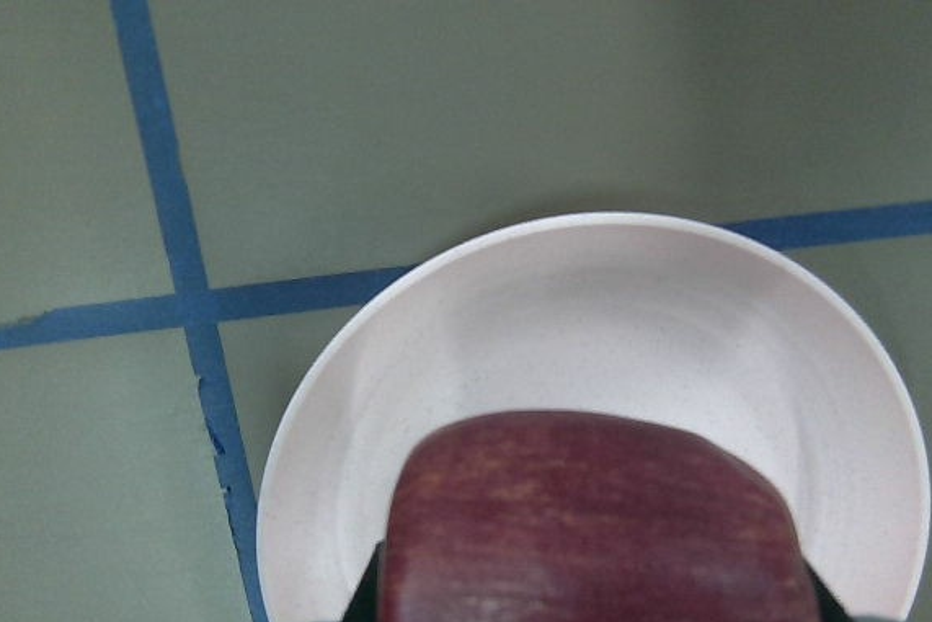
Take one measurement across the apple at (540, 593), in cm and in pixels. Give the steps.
Physical size ≈ 6.7 cm
Edge pixels: (379, 593), (815, 593)
Apparent size = 815 − 379 = 436 px
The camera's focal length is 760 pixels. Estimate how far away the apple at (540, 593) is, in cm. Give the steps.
Depth = focal length × physical size / apparent size = 760 × 6.7 / 436 = 11.7 cm
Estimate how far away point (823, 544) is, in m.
0.249
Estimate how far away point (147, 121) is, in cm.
21.2
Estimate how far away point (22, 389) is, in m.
0.230
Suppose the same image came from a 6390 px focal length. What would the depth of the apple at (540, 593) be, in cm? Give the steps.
Depth = focal length × physical size / apparent size = 6390 × 6.7 / 436 = 98.2 cm
